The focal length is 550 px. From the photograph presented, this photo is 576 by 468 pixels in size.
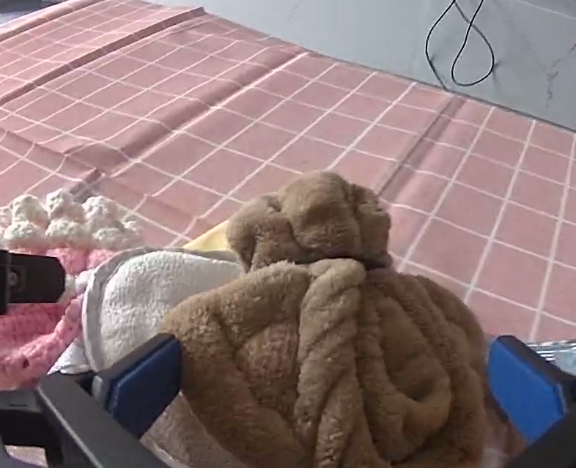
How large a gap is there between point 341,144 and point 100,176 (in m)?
0.17

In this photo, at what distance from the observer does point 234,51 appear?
533mm

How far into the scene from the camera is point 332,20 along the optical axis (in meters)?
1.51

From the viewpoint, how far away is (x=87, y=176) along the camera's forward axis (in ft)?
1.12

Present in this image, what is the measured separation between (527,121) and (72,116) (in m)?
0.39

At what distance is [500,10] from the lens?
48.78 inches

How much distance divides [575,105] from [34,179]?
1331mm

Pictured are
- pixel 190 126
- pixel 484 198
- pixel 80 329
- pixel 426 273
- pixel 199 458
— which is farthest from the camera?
pixel 190 126

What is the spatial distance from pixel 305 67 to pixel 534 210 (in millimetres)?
266

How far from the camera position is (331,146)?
1.278 feet

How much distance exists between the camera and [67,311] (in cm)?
21.5

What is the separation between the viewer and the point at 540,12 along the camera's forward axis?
3.896 feet

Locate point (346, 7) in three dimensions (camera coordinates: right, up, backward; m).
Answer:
(0.159, 0.642, -1.462)

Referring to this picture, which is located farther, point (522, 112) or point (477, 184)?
point (522, 112)

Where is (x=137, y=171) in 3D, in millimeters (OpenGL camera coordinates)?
(-102, 41, -360)

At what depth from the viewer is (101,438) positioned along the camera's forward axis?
79mm

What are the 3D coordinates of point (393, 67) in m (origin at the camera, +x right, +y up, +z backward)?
(0.294, 0.473, -1.494)

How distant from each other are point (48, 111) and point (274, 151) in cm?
20.6

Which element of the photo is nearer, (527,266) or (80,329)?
(80,329)

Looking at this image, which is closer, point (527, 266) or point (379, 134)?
point (527, 266)

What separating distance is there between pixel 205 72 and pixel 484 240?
306 millimetres

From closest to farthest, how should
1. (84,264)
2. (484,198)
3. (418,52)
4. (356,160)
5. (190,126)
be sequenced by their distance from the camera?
(84,264)
(484,198)
(356,160)
(190,126)
(418,52)

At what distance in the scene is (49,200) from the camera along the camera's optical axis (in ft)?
0.84
